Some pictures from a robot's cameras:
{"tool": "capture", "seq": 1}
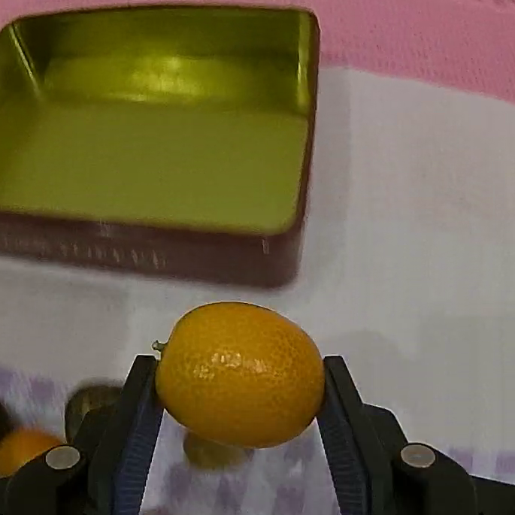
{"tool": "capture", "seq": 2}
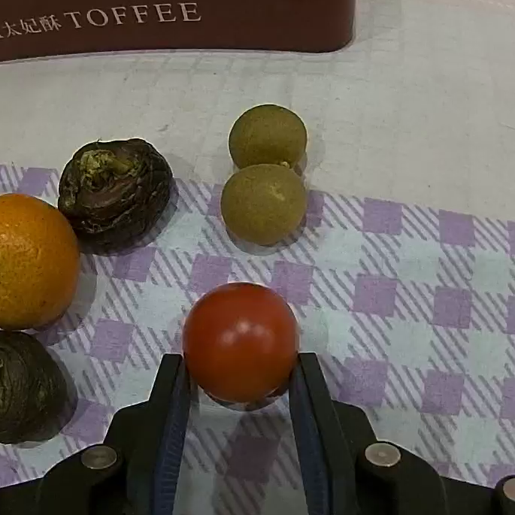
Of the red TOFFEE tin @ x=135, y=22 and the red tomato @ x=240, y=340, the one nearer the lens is the red tomato.
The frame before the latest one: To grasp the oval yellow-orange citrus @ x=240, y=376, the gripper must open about 3.9 cm.
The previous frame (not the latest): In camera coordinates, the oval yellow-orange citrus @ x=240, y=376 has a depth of 10.2 cm.
